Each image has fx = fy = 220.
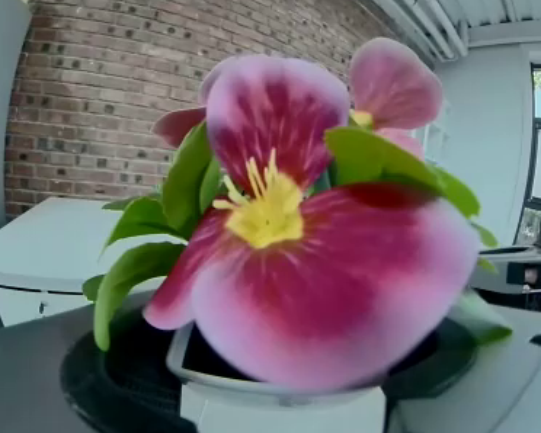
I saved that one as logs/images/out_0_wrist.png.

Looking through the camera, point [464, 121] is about 166.4cm away.
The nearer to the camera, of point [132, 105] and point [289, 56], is point [132, 105].
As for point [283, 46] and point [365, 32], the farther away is point [365, 32].
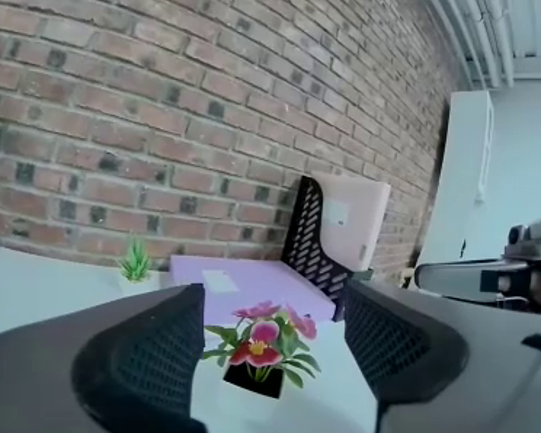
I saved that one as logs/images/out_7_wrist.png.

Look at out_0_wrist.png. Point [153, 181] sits 94.5cm from the camera.
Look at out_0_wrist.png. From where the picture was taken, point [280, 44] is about 99.8cm away.
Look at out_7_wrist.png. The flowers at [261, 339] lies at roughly 22.1cm from the camera.
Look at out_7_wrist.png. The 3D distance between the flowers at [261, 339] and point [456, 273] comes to 20.1cm.
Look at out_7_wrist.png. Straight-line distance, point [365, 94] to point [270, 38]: 44.6cm.
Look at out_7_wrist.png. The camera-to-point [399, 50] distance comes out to 76.3cm.
